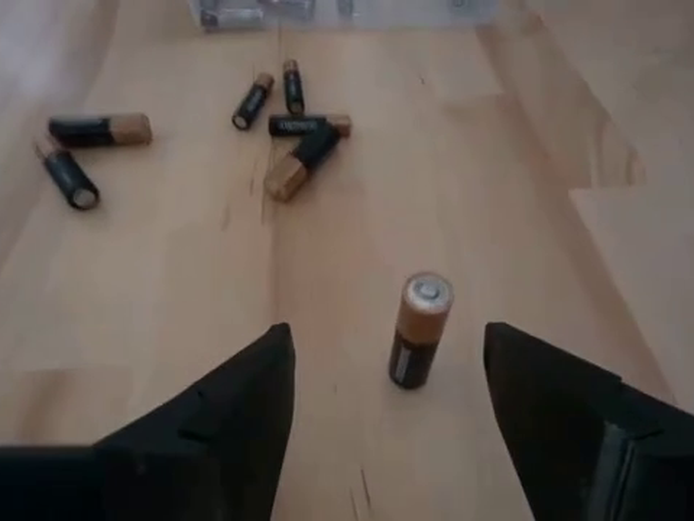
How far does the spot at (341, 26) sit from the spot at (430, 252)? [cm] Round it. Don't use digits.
twenty-one centimetres
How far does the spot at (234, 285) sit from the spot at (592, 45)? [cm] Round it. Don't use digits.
twenty-nine centimetres
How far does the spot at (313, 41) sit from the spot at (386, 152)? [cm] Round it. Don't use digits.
twelve centimetres
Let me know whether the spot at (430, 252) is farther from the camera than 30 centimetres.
no
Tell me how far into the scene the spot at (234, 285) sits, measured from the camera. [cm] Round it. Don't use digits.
nineteen centimetres
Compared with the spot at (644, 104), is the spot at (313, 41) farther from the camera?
yes
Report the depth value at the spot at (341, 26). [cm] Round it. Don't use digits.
thirty-three centimetres
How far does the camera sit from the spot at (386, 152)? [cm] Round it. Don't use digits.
twenty-four centimetres
